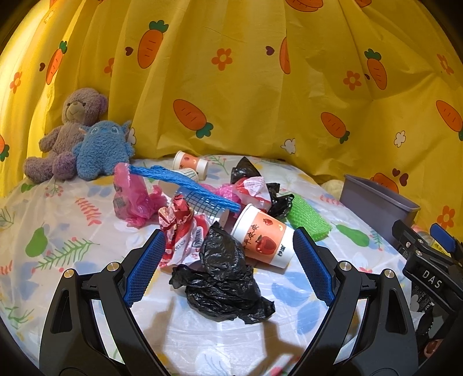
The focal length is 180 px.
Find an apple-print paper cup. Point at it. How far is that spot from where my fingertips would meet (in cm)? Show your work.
Where the fingertips would meet: pixel (228, 230), depth ~ 13.1 cm
Apple-print paper cup: pixel (265, 240), depth ~ 20.0 cm
Ahead = object depth - fingertip depth = 20.0 - 13.1 = 6.9 cm
Right of the fingertips ~ 4.3 cm
Down from the fingertips ~ 3.2 cm
Straight-line distance = sqrt(ahead**2 + right**2 + down**2) = sqrt(6.9**2 + 4.3**2 + 3.2**2) = 8.7 cm
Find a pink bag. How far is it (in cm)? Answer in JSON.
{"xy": [130, 196], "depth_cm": 23.7}
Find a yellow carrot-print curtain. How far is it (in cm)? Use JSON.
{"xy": [246, 86], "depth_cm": 47.9}
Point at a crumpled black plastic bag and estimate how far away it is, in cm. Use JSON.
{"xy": [225, 277], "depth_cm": 14.6}
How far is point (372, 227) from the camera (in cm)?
30.5
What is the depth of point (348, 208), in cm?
39.0
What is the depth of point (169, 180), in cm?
23.8
